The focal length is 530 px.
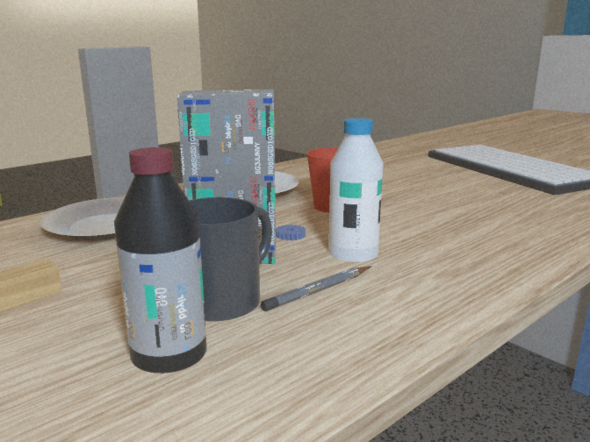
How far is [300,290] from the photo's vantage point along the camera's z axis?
50.3 centimetres

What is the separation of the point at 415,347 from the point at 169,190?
231 millimetres

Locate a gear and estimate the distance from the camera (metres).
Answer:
(291, 232), 0.654 metres

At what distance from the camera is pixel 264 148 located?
541 mm

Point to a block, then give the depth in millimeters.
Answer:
(17, 285), 484 millimeters

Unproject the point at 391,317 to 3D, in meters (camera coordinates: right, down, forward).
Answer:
(0.085, 0.086, 0.475)

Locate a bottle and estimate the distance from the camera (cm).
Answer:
(356, 195), 56.5 cm

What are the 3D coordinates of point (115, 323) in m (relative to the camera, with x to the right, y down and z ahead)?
(-0.160, 0.091, 0.461)

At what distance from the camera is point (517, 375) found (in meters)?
1.814

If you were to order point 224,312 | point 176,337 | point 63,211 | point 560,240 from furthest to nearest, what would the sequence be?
point 63,211
point 560,240
point 224,312
point 176,337

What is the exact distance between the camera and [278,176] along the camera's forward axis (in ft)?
2.932

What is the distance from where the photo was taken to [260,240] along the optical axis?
574mm

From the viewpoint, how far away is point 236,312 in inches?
18.50

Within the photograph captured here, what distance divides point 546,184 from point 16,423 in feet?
2.572

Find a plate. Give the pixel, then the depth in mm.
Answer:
(84,219), 712 mm

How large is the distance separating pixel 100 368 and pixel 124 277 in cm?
8.0

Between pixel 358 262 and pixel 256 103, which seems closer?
pixel 256 103

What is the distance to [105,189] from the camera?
2494 millimetres

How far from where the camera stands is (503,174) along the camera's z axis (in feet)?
3.000

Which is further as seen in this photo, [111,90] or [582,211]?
[111,90]

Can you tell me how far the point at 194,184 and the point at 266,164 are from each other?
7.9 cm
